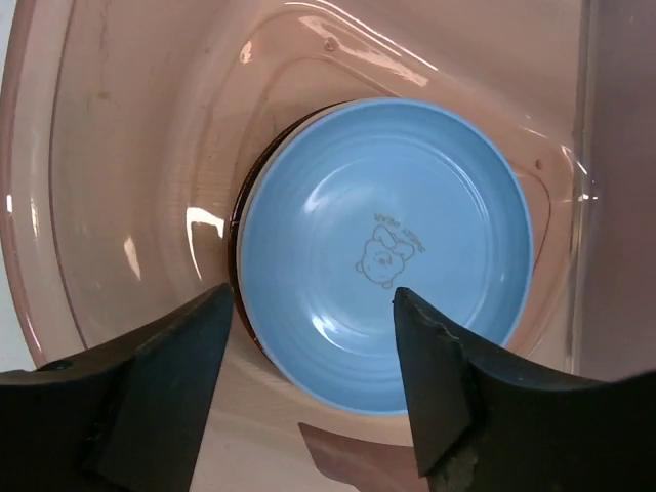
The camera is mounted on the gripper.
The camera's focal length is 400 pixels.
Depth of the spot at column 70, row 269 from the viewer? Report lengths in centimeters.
approx. 24.9 cm

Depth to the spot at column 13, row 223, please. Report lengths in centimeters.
approx. 23.9 cm

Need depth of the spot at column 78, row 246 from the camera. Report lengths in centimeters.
approx. 24.9 cm

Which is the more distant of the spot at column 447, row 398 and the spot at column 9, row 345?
the spot at column 9, row 345

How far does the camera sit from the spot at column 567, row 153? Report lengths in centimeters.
approx. 36.3 cm

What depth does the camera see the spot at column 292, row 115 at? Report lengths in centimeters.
approx. 28.6 cm

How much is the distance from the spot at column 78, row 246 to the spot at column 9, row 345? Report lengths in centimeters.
approx. 7.1 cm

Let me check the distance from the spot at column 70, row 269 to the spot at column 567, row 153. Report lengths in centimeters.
approx. 40.9 cm

